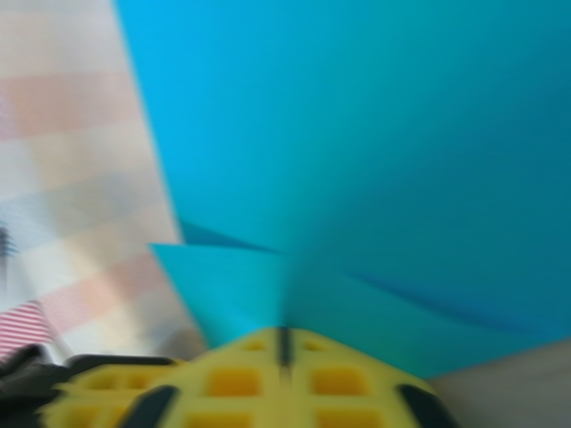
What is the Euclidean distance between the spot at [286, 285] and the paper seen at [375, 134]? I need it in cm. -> Approximately 4.4 cm.
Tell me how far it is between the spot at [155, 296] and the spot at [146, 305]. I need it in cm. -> roughly 1.8 cm
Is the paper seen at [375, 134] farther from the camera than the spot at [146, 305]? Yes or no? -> No
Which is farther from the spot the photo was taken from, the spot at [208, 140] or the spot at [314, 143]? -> That would be the spot at [208, 140].
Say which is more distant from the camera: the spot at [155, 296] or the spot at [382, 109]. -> The spot at [155, 296] is more distant.
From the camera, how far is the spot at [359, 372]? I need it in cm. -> 6.8 cm, roughly.
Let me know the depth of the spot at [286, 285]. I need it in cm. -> Somewhere near 8.4 cm.
